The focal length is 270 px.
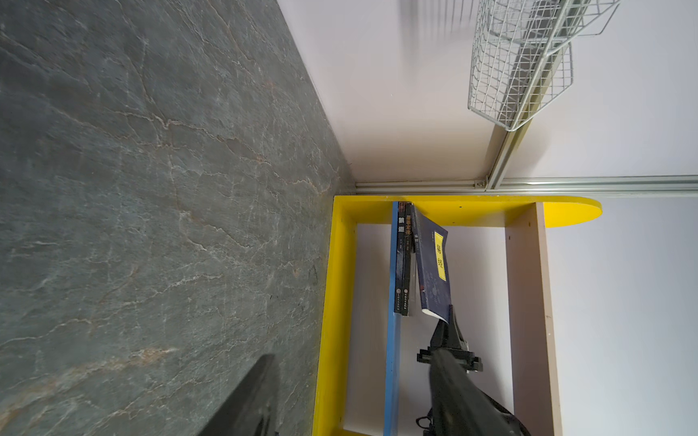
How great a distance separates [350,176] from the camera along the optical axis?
0.748 metres

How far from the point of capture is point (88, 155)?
0.534ft

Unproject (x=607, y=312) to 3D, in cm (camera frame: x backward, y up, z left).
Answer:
(-64.1, -20.8, -60.9)

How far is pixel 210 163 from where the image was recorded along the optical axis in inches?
10.07

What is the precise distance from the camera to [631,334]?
0.620m

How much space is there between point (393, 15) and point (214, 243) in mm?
395

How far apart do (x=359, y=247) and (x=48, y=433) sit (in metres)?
0.672

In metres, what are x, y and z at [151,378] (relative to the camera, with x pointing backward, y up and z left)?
(-0.203, -0.111, 0.146)

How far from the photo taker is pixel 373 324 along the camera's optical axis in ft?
2.407

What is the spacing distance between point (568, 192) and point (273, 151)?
77.7 cm

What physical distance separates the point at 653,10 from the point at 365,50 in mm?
386

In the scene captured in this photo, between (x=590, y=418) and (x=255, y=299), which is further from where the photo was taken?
(x=590, y=418)

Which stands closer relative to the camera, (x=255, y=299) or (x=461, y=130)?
(x=255, y=299)

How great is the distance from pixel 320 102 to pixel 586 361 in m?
0.799

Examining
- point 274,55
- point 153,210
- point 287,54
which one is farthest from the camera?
point 287,54

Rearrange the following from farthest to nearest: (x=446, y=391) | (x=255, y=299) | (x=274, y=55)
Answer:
(x=274, y=55) > (x=255, y=299) > (x=446, y=391)

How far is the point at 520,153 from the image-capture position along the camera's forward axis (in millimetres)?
651

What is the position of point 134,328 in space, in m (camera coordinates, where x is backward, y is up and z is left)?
(-0.190, -0.071, 0.149)

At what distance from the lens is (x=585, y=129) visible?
555 millimetres

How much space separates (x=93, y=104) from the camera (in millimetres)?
165

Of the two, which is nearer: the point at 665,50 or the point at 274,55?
the point at 274,55

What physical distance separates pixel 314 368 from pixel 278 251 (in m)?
0.258

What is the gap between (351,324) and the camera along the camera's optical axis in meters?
0.742
